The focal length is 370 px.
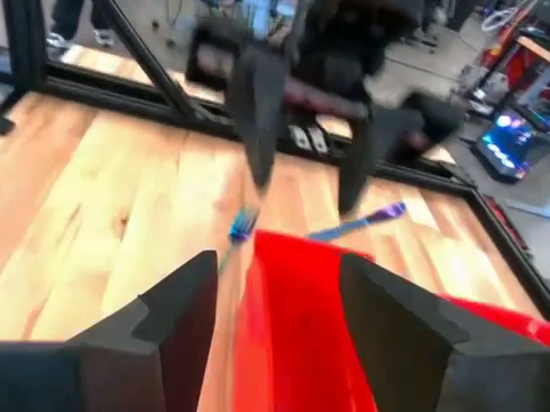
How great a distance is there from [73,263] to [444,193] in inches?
23.25

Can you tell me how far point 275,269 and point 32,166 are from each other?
30.2cm

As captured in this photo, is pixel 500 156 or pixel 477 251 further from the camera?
pixel 500 156

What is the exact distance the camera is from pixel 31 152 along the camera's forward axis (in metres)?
0.412

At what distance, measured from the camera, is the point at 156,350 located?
0.055 metres

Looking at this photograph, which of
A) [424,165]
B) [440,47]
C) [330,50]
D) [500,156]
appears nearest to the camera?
[330,50]

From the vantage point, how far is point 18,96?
0.477 m

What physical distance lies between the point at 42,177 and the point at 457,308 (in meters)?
0.434

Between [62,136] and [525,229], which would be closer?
[62,136]

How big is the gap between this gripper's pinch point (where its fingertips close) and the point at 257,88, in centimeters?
13.9

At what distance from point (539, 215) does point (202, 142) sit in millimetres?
3313

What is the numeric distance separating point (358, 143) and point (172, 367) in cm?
21.2

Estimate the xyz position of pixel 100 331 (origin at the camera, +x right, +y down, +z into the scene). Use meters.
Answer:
(-0.029, 0.021, 0.060)

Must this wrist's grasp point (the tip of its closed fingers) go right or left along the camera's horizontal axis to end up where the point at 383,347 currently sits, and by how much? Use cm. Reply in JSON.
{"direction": "right", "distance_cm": 2.2}

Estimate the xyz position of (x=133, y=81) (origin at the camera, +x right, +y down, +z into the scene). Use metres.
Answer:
(-0.221, -0.194, 0.563)

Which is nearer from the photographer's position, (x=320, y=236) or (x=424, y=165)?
(x=320, y=236)

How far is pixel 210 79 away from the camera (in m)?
0.254

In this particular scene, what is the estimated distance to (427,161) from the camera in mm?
699

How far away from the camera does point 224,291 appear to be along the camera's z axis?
1.216 ft

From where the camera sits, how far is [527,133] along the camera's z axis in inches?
127.12

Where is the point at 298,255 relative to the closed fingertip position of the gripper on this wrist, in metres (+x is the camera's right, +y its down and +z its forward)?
(0.017, 0.023, 0.203)

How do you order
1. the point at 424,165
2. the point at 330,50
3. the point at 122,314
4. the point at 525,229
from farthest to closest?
the point at 525,229, the point at 424,165, the point at 330,50, the point at 122,314

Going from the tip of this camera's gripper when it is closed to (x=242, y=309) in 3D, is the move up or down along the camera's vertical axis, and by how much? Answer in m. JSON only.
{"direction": "down", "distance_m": 0.072}

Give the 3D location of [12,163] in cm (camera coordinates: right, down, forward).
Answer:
(-29.3, -4.8, 39.1)

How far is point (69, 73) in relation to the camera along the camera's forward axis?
0.527 m

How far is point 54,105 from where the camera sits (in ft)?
1.602

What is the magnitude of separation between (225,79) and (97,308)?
0.220 metres
